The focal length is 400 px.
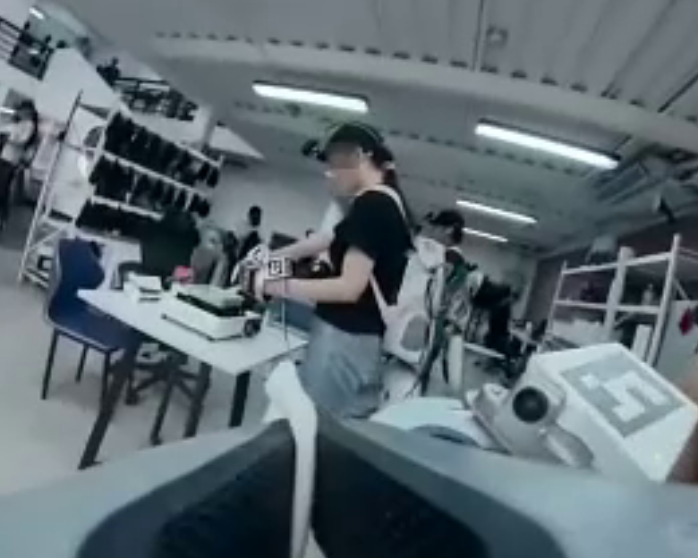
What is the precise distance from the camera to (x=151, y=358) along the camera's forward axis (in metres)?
2.440

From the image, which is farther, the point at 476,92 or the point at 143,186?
the point at 143,186

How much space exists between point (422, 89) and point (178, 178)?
8.993 feet

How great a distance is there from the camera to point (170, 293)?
53.98 inches

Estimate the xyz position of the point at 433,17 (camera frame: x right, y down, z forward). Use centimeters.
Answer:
(61.4, -173.6, 239.4)

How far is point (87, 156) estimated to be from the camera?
3.043 metres

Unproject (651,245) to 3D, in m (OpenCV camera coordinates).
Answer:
(3.402, -0.290, 4.115)

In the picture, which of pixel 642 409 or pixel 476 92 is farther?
pixel 476 92

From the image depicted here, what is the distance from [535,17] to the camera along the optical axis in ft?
6.933

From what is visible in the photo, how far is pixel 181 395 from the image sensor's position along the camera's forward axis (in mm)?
2345

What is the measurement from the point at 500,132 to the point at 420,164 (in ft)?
5.261

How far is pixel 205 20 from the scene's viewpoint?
306.2 cm

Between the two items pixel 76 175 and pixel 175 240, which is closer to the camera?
pixel 175 240

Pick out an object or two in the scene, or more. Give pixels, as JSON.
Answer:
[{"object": "white cloth", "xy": [304, 476]}]

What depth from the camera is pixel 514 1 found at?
2029mm

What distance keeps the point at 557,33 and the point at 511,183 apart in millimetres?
2438

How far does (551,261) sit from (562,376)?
16.802ft

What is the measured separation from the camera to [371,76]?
310.3cm
